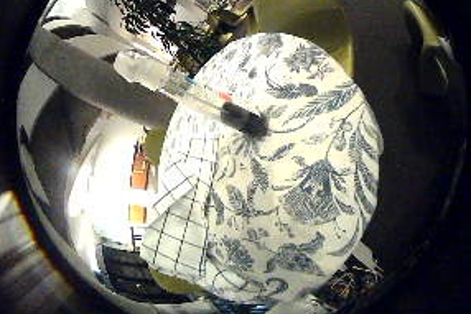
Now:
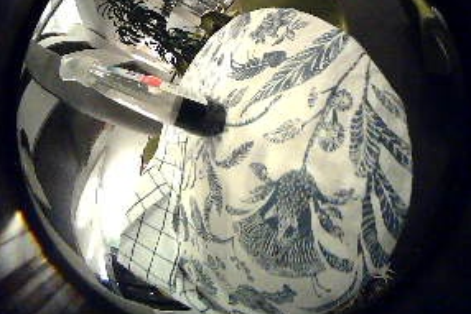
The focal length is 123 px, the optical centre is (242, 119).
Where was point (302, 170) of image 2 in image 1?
[325, 159]
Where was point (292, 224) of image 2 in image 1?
[320, 188]
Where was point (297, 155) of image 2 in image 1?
[322, 152]
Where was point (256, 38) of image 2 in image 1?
[291, 66]
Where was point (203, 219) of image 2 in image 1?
[246, 200]
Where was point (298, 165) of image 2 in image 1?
[323, 157]
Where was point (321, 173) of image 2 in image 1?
[335, 161]
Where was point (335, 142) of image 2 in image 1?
[342, 146]
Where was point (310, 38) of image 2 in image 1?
[334, 83]
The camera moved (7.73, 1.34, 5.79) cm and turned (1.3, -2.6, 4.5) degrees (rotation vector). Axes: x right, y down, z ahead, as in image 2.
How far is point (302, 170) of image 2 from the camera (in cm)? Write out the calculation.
In image 1: (325, 159)
Lens distortion: too large to triangulate
Depth by eye ≈ 7.2 cm
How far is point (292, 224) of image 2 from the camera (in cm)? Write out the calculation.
In image 1: (320, 188)
Lens distortion: too large to triangulate
Depth by eye ≈ 6.2 cm
